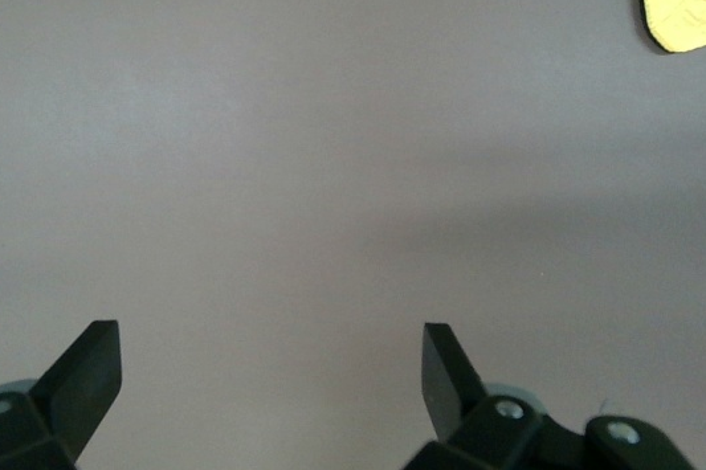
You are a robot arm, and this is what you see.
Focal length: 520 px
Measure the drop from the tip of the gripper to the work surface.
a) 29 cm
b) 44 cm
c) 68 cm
b)
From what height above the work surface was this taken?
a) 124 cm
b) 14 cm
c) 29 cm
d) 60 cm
d)
